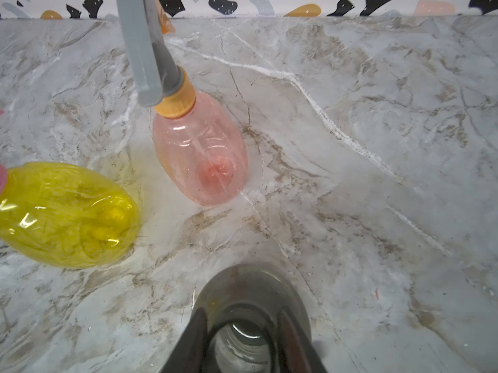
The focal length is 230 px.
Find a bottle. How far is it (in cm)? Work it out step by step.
Location: (201, 151)
Endpoints: (119, 15), (231, 198)
Size in pixels = √((231 − 119)² + (198 − 15)²) = 215 px
Actual size ≈ 17.1 cm
Distance = focal length × actual size / size in pixels = 230 × 17.1 / 215 = 18.3 cm
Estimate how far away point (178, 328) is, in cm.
22.4
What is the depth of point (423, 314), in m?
0.205
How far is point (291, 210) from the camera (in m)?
0.252
